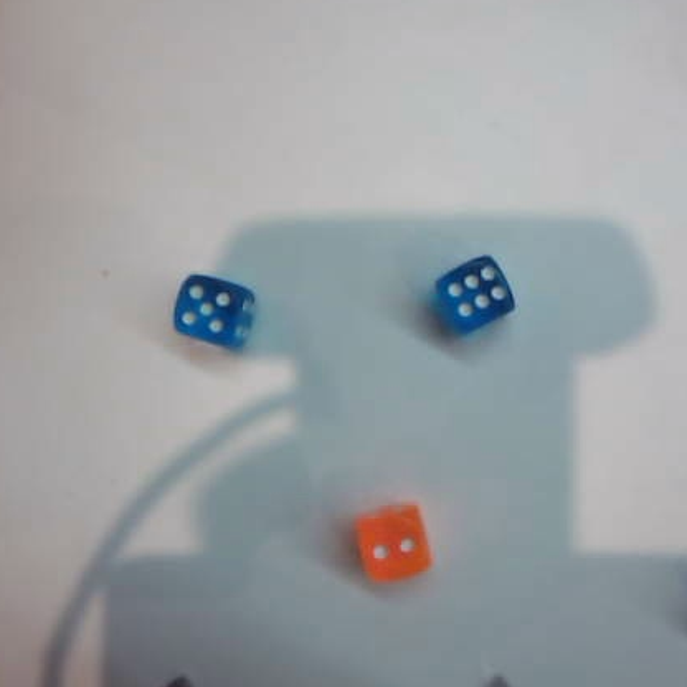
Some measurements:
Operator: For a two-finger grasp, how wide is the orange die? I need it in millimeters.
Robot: That'd be about 12mm.
